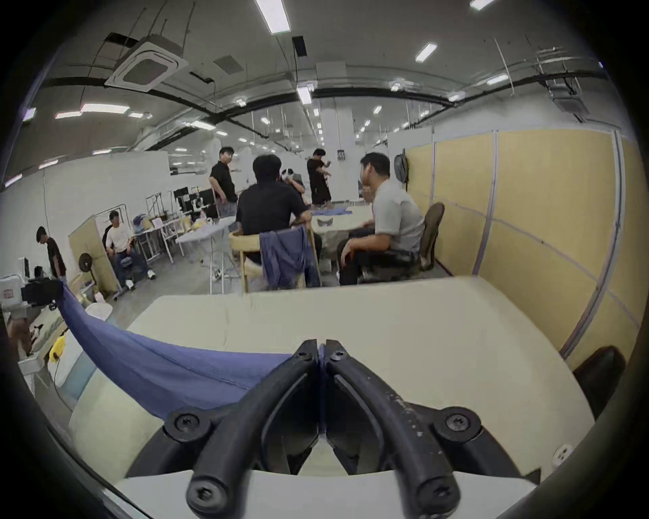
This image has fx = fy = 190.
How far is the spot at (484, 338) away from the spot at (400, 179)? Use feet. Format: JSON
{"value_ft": 9.1}
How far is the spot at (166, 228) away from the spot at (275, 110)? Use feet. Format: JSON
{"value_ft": 18.5}
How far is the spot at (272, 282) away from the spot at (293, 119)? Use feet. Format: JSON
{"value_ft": 23.5}
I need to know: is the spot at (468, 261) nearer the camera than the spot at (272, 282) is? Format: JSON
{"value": false}
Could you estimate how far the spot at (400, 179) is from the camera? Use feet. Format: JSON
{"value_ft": 8.9}
